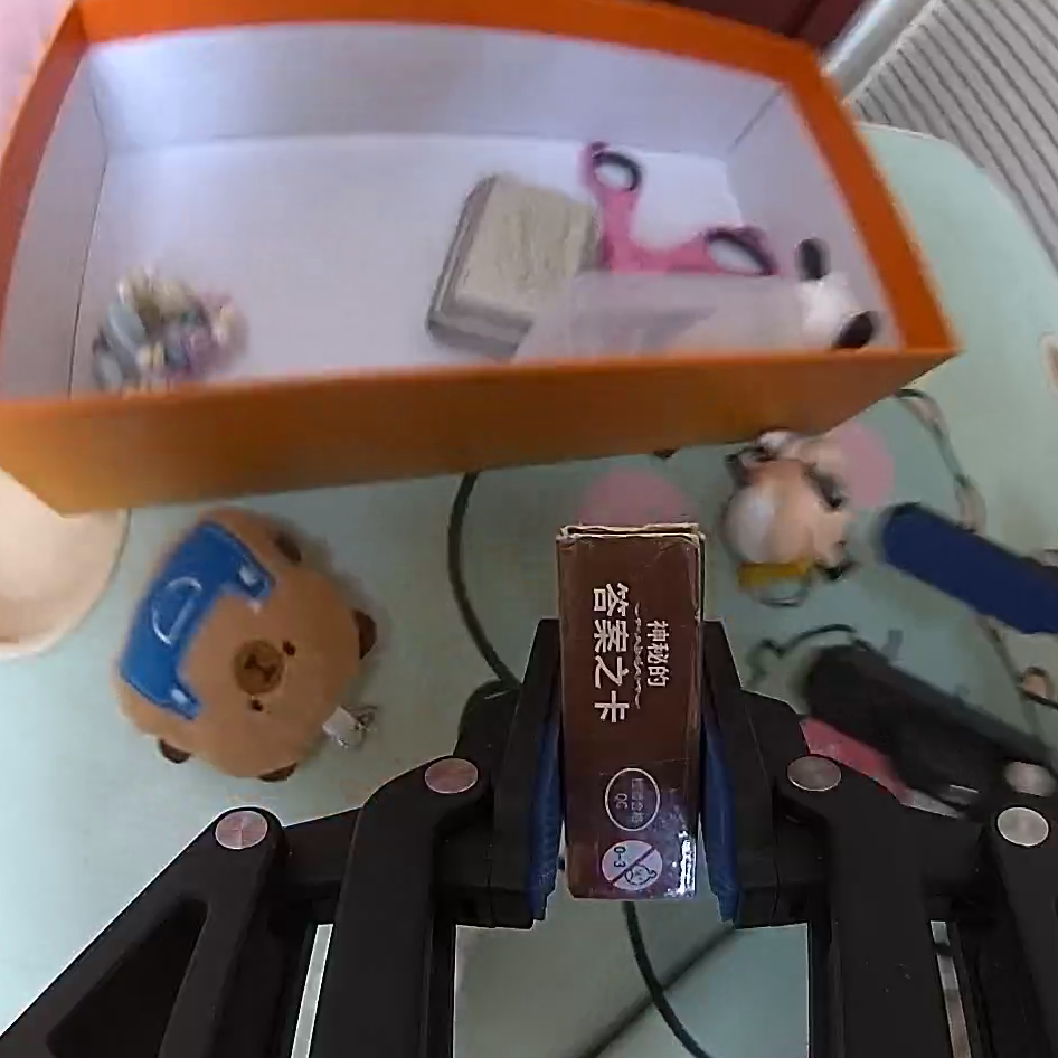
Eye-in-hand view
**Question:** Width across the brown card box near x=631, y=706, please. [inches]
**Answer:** 0.7

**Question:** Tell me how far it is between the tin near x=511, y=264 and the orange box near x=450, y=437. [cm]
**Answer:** 6.1

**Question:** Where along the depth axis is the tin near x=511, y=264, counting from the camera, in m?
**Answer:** 0.183

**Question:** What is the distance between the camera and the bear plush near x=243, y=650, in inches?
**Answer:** 4.7

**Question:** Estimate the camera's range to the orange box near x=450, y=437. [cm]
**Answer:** 14.8

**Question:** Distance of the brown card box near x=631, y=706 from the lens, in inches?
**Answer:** 3.3

